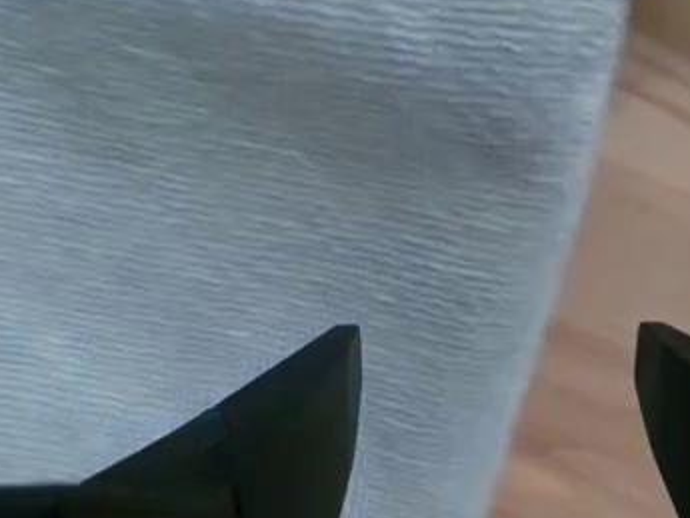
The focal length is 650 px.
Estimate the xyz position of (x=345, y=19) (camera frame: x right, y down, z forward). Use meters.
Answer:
(0.000, -0.047, 0.126)

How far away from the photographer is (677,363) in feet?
0.276

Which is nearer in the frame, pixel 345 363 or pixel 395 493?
pixel 345 363

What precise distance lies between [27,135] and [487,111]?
0.101 metres

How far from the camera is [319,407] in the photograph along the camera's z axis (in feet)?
0.267

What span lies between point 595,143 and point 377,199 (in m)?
0.048

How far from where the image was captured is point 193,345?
0.161 metres

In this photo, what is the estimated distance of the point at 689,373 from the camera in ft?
0.266

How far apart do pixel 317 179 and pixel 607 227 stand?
0.213 ft

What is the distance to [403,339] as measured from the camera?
150mm

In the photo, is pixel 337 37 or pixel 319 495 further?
pixel 337 37

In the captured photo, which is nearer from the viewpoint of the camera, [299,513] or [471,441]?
[299,513]

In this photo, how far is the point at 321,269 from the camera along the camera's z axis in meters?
0.149

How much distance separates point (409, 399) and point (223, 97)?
80mm

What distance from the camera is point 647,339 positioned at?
0.316 ft

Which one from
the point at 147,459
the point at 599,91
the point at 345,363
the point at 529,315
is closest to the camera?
the point at 147,459

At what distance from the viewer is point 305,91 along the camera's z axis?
136 millimetres

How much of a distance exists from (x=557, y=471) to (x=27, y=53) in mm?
152

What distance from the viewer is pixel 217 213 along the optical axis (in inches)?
5.92

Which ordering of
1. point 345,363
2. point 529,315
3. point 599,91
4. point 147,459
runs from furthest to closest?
point 529,315, point 599,91, point 345,363, point 147,459

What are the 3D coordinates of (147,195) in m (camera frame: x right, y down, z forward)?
(-0.043, -0.014, 0.152)

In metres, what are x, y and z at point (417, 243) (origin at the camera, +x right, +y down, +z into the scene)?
(0.016, -0.004, 0.143)

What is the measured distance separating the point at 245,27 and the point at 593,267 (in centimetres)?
9.0
